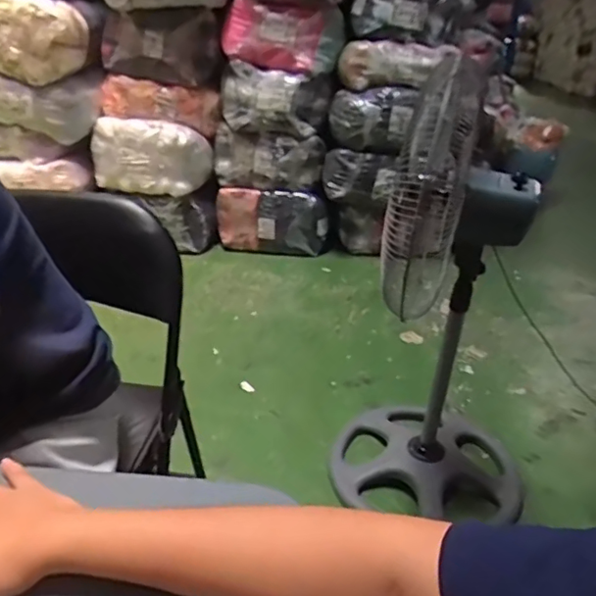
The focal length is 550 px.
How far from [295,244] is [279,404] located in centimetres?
98.7

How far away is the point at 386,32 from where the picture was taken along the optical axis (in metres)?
1.765

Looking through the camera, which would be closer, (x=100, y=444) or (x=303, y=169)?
(x=100, y=444)

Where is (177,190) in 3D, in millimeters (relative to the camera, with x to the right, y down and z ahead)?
(-487, -436, 2250)

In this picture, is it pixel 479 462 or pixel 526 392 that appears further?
pixel 526 392

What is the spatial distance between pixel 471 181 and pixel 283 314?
3.867 feet

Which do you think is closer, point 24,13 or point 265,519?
point 265,519

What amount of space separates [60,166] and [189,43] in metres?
0.734

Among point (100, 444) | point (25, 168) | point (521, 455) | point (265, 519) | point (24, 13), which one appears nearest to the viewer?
point (265, 519)

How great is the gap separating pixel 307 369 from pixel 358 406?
225 mm

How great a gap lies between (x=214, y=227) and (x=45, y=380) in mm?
1724

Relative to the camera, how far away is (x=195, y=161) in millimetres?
2164

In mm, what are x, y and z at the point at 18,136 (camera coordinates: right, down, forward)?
(-1046, -603, 2072)

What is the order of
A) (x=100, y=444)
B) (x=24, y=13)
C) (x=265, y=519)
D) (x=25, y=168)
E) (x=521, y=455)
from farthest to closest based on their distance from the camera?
1. (x=25, y=168)
2. (x=24, y=13)
3. (x=521, y=455)
4. (x=100, y=444)
5. (x=265, y=519)

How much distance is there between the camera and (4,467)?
44.5 centimetres

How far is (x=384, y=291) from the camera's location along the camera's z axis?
3.209 feet

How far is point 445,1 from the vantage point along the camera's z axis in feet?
5.031

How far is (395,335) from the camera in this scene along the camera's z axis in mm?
2040

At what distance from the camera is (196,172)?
2203 millimetres

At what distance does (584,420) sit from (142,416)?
1.359m

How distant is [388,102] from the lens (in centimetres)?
200.5

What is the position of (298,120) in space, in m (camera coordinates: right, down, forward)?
(0.002, -0.674, 2.100)

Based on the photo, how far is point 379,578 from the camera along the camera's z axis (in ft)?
0.975
